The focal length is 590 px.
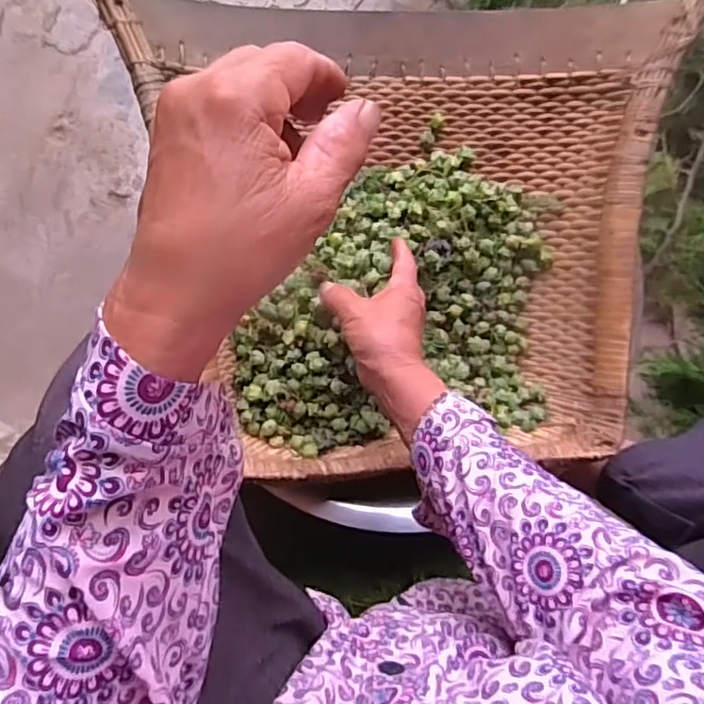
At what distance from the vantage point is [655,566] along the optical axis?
1.075 ft

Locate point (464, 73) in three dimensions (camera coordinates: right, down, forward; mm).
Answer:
(108, -270, 567)

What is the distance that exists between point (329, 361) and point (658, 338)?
0.458 m

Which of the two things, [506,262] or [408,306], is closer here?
[408,306]

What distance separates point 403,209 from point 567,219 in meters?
0.168

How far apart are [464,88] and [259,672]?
1.700 ft

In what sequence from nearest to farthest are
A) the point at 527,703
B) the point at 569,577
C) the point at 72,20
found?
the point at 527,703 → the point at 569,577 → the point at 72,20

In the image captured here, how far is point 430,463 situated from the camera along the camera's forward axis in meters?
0.400

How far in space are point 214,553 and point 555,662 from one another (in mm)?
163

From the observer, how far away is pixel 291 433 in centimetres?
56.4

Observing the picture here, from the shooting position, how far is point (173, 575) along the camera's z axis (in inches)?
9.64

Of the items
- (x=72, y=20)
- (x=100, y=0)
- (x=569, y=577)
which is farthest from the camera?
(x=72, y=20)

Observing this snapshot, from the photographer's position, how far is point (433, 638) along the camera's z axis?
1.208 ft

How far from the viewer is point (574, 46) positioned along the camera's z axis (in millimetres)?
555

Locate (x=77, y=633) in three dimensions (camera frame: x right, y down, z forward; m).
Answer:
(-0.101, 0.103, 0.219)

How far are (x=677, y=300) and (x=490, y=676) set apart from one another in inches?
24.34

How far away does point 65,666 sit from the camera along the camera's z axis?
22.0 centimetres

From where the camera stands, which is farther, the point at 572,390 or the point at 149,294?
the point at 572,390

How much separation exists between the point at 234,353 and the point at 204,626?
30.8cm

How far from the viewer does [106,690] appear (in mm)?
233

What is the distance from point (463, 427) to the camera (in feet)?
1.304

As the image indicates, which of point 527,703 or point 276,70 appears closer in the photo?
point 276,70

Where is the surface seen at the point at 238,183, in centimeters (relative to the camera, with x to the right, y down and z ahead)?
(-3.7, -5.5, 18.7)
